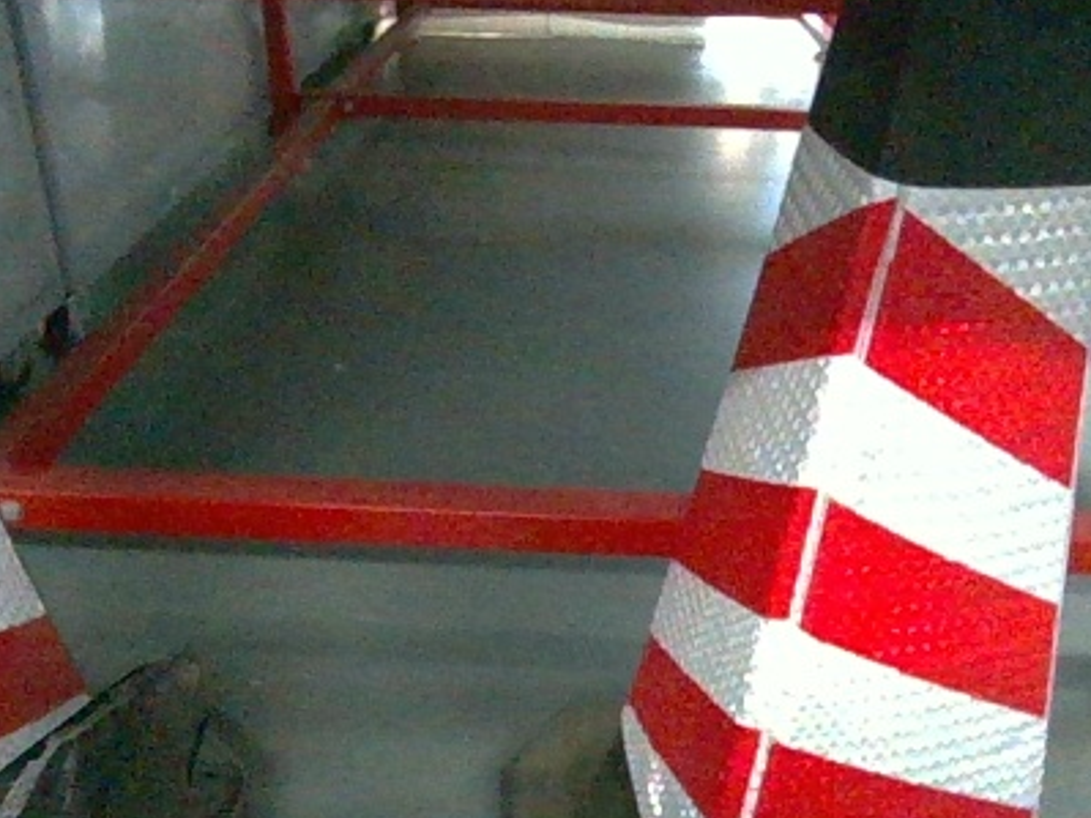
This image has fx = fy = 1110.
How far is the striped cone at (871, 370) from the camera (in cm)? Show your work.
Actual size ~ 15.6 cm
Endpoints: (738, 355), (1081, 395)
Size in the image = sqrt((1081 - 738)**2 + (395 - 355)**2) = 345 px
Distance = focal length * actual size / size in the image = 1110 * 15.6 / 345 = 50.2 cm
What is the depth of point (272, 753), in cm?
83.3
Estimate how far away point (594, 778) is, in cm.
79.1
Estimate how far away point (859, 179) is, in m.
0.446
